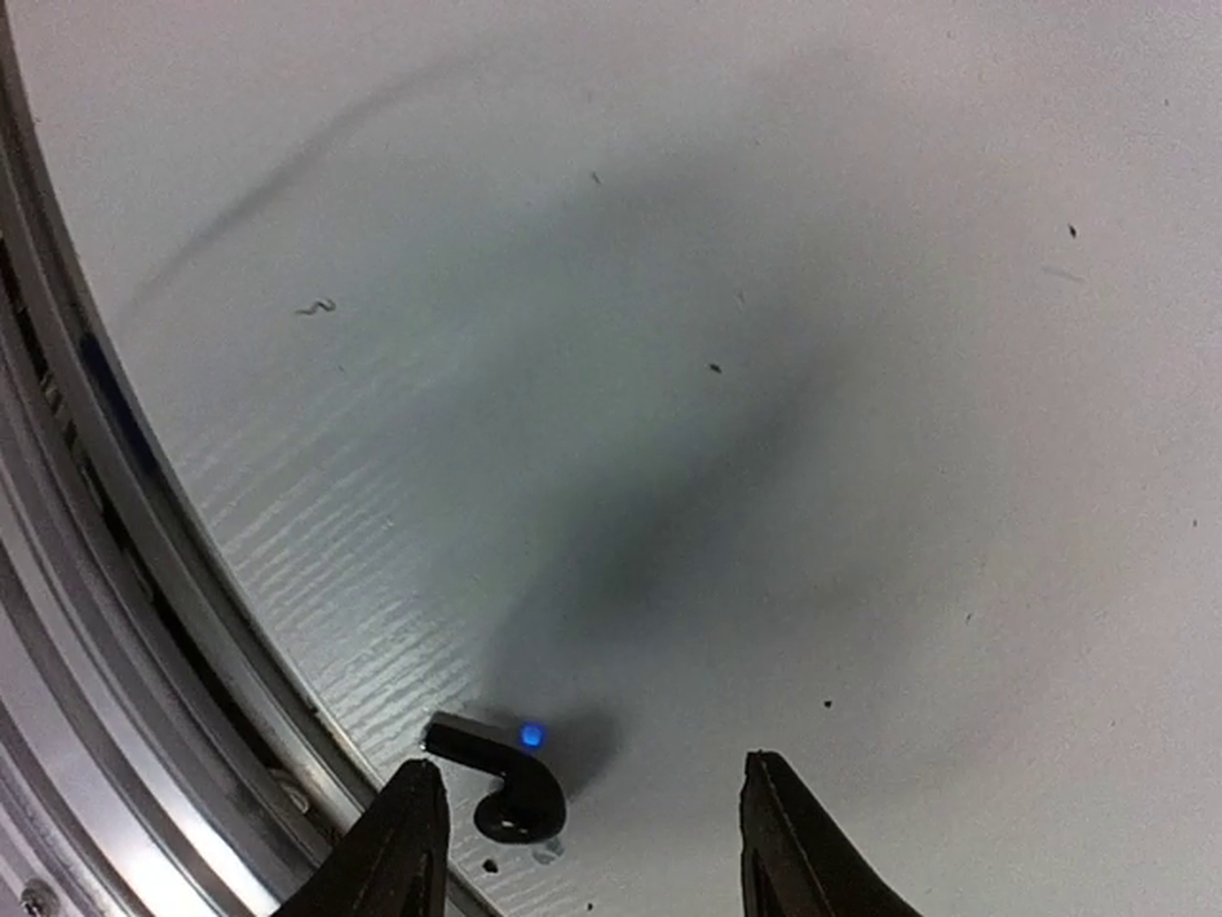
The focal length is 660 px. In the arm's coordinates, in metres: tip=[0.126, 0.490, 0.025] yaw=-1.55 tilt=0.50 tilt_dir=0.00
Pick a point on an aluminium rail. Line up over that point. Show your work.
Aluminium rail: at (77, 575)
Spot straight below the gripper: (591, 736)
Error right in the image ≈ -0.113 m
Error up in the image ≈ 0.029 m
Image right, in the arm's axes = (cos(yaw), sin(yaw)) = (cos(-1.55), sin(-1.55)) = (0.021, -1.000)
Image up, in the arm's axes = (-sin(yaw), cos(yaw)) = (1.000, 0.021)
Move = error right × image right + error up × image up = -0.113 × (0.021, -1.000) + 0.029 × (1.000, 0.021) = (0.027, 0.114) m
Goal = tip + move = (0.126, 0.490) + (0.027, 0.114) = (0.153, 0.604) m
Distance to move = √(0.027² + 0.114²) = 0.117 m
Lined up before moving (within 0.02 m)? 0.117 ≥ 0.02, so no
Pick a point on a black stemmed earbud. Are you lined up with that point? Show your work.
Black stemmed earbud: at (501, 780)
Spot straight below the gripper: (591, 736)
Error right in the image ≈ -0.017 m
Error up in the image ≈ -0.010 m
Image right, in the arm's axes = (cos(yaw), sin(yaw)) = (cos(-1.55), sin(-1.55)) = (0.021, -1.000)
Image up, in the arm's axes = (-sin(yaw), cos(yaw)) = (1.000, 0.021)
Move = error right × image right + error up × image up = -0.017 × (0.021, -1.000) + (-0.010) × (1.000, 0.021) = (-0.010, 0.017) m
Goal = tip + move = (0.126, 0.490) + (-0.010, 0.017) = (0.116, 0.507) m
Distance to move = √((-0.010)² + 0.017²) = 0.01972 m
Lined up (within 0.02 m)? 0.01972 < 0.02, so yes
